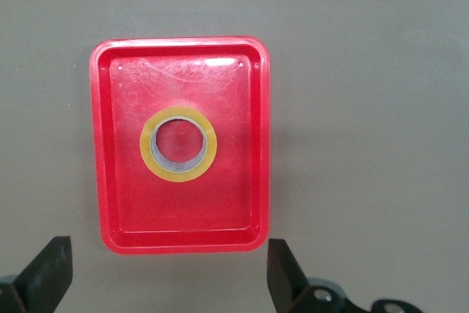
Question: Tell me how far it is between the plain red tray at <215, 77> and the tape at <171, 171>. (in centimetres) Return JSON.
Answer: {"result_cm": 15.9}

Question: Could you tell me whether the plain red tray at <215, 77> would fit into a gap 20 centimeters wide? Return JSON.
Answer: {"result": false}

Question: How wide does the hand have to open to take the tape at <171, 171>? (in centimetres) Return JSON.
Answer: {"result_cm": 11.1}

